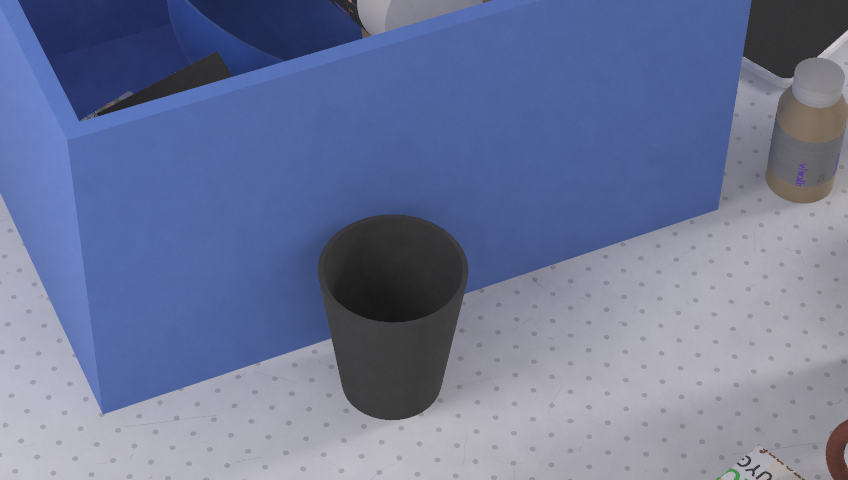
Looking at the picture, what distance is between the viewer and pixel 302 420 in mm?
1347

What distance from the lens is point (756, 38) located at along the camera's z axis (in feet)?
5.113

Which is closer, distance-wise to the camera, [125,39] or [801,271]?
[801,271]

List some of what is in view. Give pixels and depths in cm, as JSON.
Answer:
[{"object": "bottle", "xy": [808, 133], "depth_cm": 142.5}]

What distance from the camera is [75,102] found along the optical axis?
1.513m

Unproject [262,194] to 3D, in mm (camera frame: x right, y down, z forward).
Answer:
(-87, -24, 1275)

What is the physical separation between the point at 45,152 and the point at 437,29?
21.8cm

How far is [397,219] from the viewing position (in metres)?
1.323

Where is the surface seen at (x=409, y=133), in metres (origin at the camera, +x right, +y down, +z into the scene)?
(-0.008, -0.058, 1.292)

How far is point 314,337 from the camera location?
138.1cm

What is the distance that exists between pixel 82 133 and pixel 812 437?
45.3 centimetres

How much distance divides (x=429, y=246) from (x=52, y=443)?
0.784ft

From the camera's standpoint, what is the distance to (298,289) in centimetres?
134.4

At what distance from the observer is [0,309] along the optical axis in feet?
4.588

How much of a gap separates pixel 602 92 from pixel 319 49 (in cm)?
23.4

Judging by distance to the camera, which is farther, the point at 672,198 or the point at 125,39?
the point at 125,39

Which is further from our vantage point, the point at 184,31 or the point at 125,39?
the point at 125,39

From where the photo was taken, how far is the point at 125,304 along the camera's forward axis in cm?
129.0
